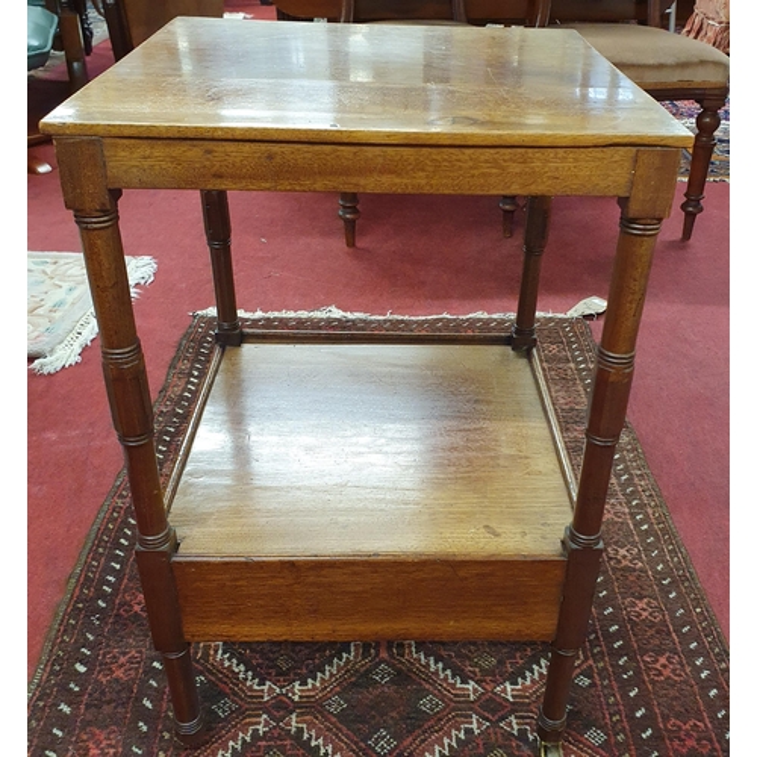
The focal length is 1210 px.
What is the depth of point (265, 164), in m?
1.014
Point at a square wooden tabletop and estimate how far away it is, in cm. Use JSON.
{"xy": [368, 87], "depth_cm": 112.3}
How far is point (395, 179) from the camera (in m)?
1.023
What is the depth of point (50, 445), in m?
1.706
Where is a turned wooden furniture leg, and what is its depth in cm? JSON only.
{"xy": [129, 417], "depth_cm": 109.5}
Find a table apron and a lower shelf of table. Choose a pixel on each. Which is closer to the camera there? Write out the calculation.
Table apron: at (371, 165), depth ≈ 101.7 cm
Lower shelf of table: at (370, 497), depth ≈ 129.2 cm
Depths: 101.7 < 129.2
Answer: table apron
